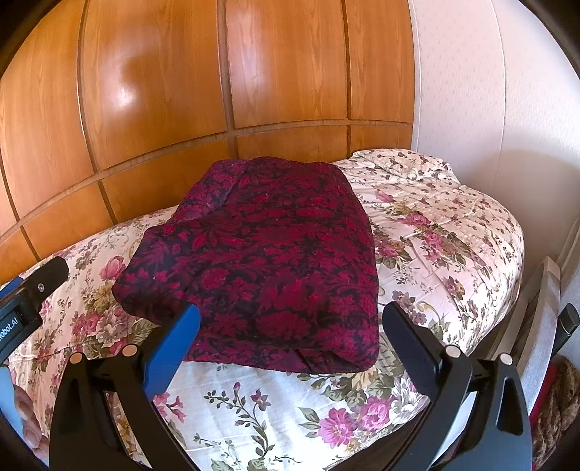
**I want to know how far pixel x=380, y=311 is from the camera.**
That's 24.0 cm.

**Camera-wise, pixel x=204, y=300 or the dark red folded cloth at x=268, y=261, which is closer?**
Pixel x=204, y=300 is closest.

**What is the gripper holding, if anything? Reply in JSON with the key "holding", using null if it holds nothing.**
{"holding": null}

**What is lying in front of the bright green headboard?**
The headboard is brown wood, not bright green, and a dark red patterned cloth lies in front of it.

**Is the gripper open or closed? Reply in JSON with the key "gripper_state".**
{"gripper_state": "open"}

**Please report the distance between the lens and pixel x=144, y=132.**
Looks like 43.4 cm.

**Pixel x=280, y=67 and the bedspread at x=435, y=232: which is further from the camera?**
My answer is pixel x=280, y=67.

